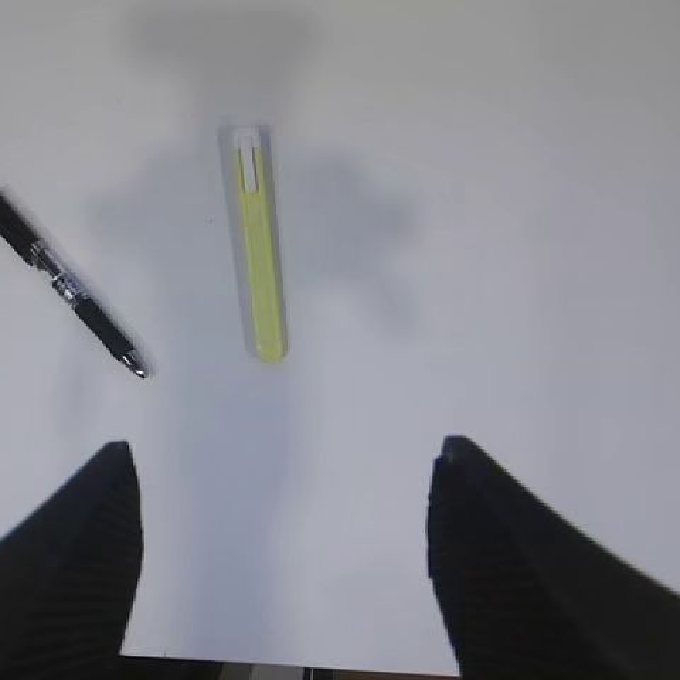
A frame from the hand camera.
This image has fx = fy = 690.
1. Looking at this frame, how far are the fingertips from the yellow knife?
0.261 m
